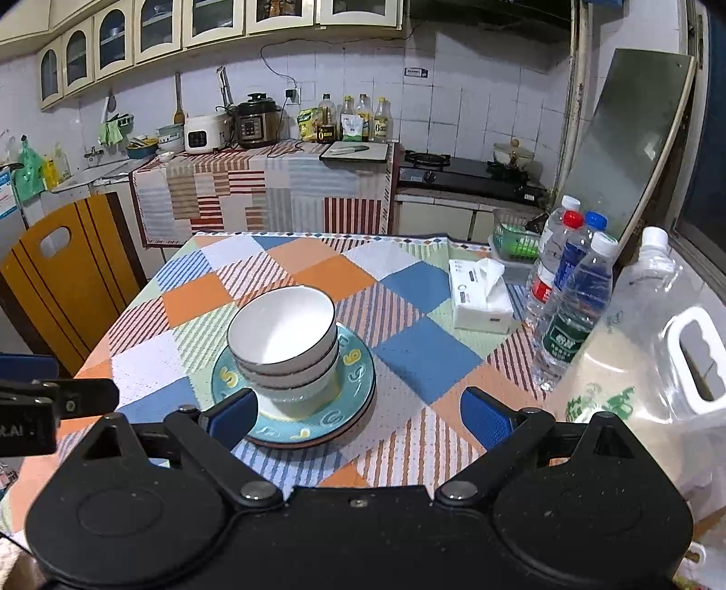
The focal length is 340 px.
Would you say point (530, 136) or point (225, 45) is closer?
point (225, 45)

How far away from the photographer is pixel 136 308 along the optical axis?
0.567m

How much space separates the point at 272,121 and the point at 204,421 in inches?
69.15

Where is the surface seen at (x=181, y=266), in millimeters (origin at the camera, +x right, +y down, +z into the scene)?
(-404, -68, 686)

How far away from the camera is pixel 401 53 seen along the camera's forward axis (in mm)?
1399

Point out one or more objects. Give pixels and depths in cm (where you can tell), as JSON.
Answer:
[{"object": "big clear jug", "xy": [660, 355]}, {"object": "green basket", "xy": [518, 240], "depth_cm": 57.7}]

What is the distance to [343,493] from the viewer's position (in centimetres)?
5.6

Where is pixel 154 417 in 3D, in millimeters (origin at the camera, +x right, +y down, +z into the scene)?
(-285, 163, 380)

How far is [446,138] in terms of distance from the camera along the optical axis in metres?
1.638

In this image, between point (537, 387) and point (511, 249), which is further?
point (511, 249)

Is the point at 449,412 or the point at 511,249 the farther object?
the point at 511,249

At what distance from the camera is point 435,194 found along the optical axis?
143.4cm

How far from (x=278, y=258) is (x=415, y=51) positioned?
4.614 feet

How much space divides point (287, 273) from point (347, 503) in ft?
2.052

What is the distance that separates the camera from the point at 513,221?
2.097 feet

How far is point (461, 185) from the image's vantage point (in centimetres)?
141.7

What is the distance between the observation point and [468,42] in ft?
4.334

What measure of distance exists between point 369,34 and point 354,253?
131.6 cm
